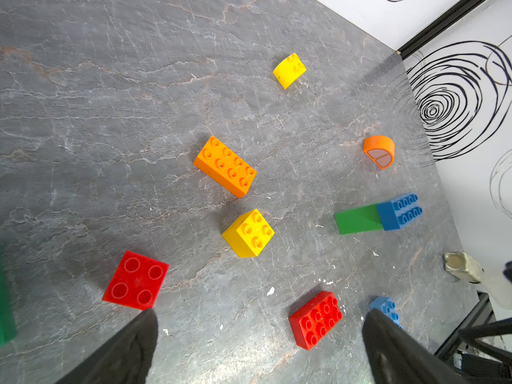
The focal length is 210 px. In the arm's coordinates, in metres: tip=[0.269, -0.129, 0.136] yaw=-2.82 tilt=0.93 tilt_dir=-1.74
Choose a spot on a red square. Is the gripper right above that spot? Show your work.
Red square: pixel (135, 285)
Spot straight below the gripper: (187, 292)
Error right in the picture ≈ -0.046 m
Error up in the picture ≈ 0.009 m
Picture right, in the arm's axes = (cos(yaw), sin(yaw)) = (cos(-2.82), sin(-2.82)) = (-0.949, -0.316)
Picture up, in the arm's axes = (-sin(yaw), cos(yaw)) = (0.316, -0.949)
Move = error right × picture right + error up × picture up = -0.046 × (-0.949, -0.316) + 0.009 × (0.316, -0.949) = (0.046, 0.006) m
Target = tip + move = (0.269, -0.129) + (0.046, 0.006) = (0.315, -0.123) m
Length of the move = √(0.046² + 0.006²) = 0.046 m
Lined up (within 0.02 m)? 0.046 ≥ 0.02, so no
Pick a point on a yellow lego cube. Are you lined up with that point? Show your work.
Yellow lego cube: pixel (250, 232)
Spot straight below the gripper: (187, 292)
Error right in the picture ≈ 0.042 m
Error up in the picture ≈ 0.049 m
Picture right, in the arm's axes = (cos(yaw), sin(yaw)) = (cos(-2.82), sin(-2.82)) = (-0.949, -0.316)
Picture up, in the arm's axes = (-sin(yaw), cos(yaw)) = (0.316, -0.949)
Move = error right × picture right + error up × picture up = 0.042 × (-0.949, -0.316) + 0.049 × (0.316, -0.949) = (-0.024, -0.060) m
Target = tip + move = (0.269, -0.129) + (-0.024, -0.060) = (0.245, -0.189) m
Length of the move = √((-0.024)² + (-0.060)²) = 0.065 m
Lined up (within 0.02 m)? 0.065 ≥ 0.02, so no
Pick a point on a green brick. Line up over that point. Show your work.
Green brick: pixel (357, 220)
Spot straight below the gripper: (187, 292)
Error right in the picture ≈ 0.216 m
Error up in the picture ≈ 0.079 m
Picture right, in the arm's axes = (cos(yaw), sin(yaw)) = (cos(-2.82), sin(-2.82)) = (-0.949, -0.316)
Picture up, in the arm's axes = (-sin(yaw), cos(yaw)) = (0.316, -0.949)
Move = error right × picture right + error up × picture up = 0.216 × (-0.949, -0.316) + 0.079 × (0.316, -0.949) = (-0.180, -0.143) m
Target = tip + move = (0.269, -0.129) + (-0.180, -0.143) = (0.089, -0.272) m
Length of the move = √((-0.180)² + (-0.143)²) = 0.230 m
Already lined up (within 0.02 m)? 0.230 ≥ 0.02, so no
